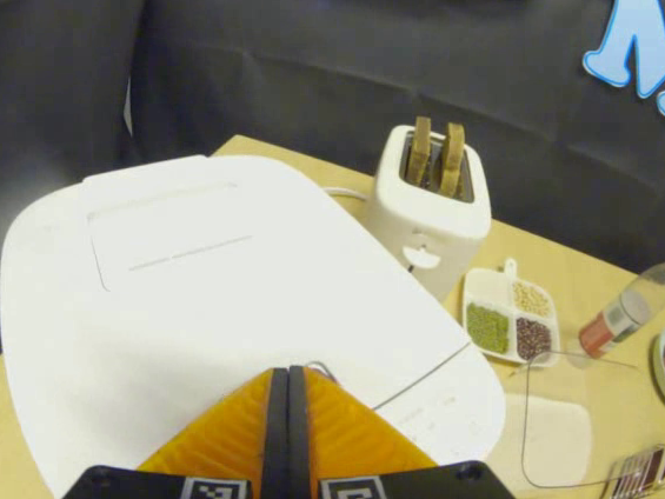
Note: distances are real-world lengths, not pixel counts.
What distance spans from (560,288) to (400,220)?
1.411 feet

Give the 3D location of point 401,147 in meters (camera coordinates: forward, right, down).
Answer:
(0.504, 0.101, -0.159)

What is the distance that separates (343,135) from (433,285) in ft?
1.629

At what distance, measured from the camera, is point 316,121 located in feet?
2.538

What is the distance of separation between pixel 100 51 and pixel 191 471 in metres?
0.861

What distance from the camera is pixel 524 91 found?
0.639 meters

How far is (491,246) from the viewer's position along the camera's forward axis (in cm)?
65.6

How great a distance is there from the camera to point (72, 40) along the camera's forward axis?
1.632 feet

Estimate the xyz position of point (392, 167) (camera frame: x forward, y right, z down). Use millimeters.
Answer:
(448, 76, -112)

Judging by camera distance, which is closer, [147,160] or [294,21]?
[294,21]

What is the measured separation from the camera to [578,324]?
21.25 inches

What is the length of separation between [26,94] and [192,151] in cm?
45.8

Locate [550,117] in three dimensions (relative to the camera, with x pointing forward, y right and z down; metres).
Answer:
(0.661, 0.478, -0.298)

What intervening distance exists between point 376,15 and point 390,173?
0.428 m

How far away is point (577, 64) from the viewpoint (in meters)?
0.563

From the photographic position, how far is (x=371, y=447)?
0.101m

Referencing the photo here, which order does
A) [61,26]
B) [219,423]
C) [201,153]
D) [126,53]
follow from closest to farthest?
[219,423]
[61,26]
[126,53]
[201,153]

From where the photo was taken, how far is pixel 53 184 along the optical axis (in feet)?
2.165

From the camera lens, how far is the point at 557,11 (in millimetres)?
496

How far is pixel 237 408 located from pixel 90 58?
82.1 cm

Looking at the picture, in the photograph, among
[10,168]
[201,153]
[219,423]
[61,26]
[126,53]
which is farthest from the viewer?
[201,153]
